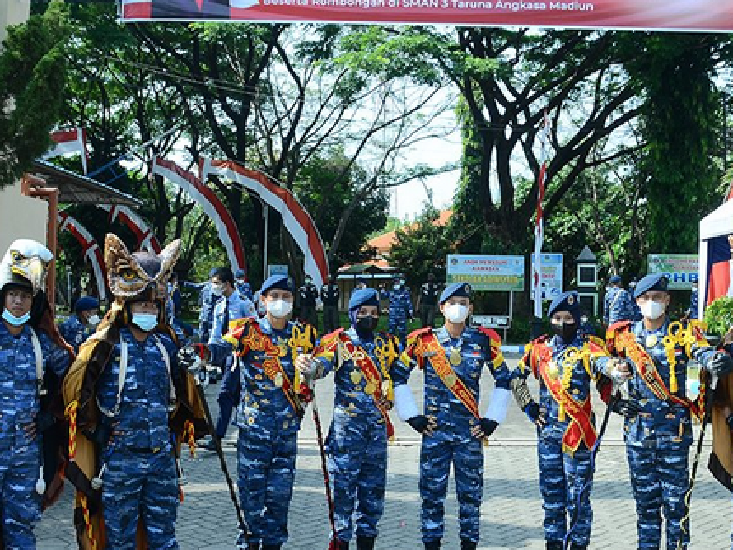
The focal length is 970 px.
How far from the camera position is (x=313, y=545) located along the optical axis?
7320 millimetres

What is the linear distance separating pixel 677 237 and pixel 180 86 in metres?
15.4

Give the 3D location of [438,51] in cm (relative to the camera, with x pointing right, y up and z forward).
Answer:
(173, 529, 2290)

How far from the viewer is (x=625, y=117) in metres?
28.3

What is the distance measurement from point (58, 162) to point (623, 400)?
28.8m

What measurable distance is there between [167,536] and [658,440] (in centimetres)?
308

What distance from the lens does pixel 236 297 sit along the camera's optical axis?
34.4ft

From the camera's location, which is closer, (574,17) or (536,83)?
(574,17)

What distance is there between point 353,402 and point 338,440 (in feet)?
0.85

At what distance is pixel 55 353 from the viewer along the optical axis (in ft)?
19.9

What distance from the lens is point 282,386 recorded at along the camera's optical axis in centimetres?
622

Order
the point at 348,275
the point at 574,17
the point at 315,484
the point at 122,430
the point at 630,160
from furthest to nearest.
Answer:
the point at 348,275 > the point at 630,160 > the point at 574,17 > the point at 315,484 > the point at 122,430

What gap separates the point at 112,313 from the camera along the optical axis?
6.05 metres

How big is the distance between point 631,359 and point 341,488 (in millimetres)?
2028

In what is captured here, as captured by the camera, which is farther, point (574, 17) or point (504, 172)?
point (504, 172)

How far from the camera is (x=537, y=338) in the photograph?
6519mm

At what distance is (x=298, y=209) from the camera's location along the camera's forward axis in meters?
23.7

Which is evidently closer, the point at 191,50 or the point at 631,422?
the point at 631,422

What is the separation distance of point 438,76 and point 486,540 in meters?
18.0

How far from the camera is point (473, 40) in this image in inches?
1054

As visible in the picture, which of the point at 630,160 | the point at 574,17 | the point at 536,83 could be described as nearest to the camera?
the point at 574,17

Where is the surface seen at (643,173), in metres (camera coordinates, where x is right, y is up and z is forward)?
(8.75, 3.21, 30.03)

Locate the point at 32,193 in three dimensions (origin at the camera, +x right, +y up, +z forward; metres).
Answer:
(-3.89, 0.95, 11.67)
